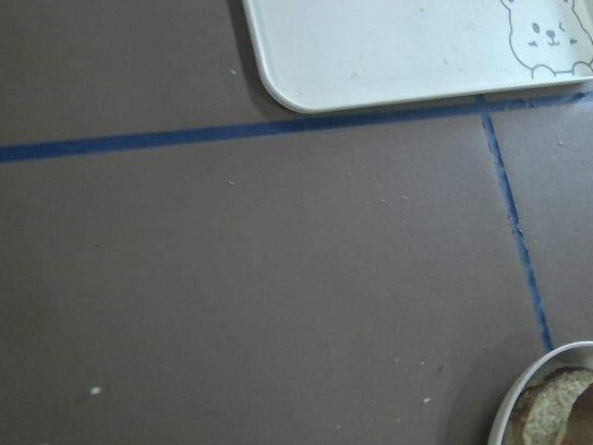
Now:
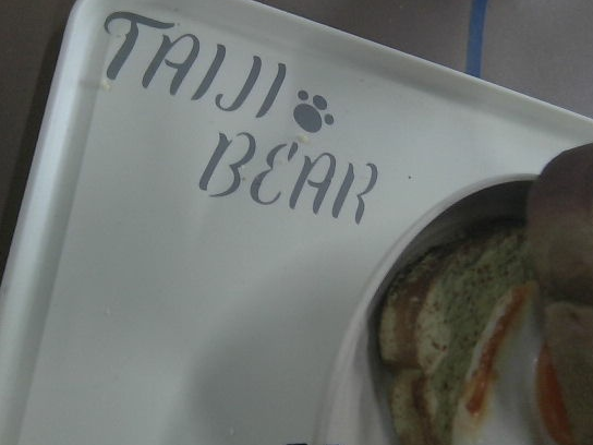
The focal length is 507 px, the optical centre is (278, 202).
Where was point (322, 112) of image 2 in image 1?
out of view
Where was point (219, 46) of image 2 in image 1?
out of view
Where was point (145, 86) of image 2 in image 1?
out of view
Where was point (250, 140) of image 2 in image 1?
out of view
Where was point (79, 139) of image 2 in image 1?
out of view
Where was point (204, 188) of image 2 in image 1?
out of view
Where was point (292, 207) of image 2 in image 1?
out of view
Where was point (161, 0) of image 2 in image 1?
out of view
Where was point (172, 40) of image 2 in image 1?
out of view
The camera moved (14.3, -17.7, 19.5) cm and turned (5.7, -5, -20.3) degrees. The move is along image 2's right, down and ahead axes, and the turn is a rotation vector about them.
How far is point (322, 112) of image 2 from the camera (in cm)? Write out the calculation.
Same point in image 1: out of view, so can't triangulate
Estimated depth ~ 23.9 cm
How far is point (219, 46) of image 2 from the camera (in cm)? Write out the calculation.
Same point in image 1: out of view, so can't triangulate
Estimated depth ~ 22.6 cm
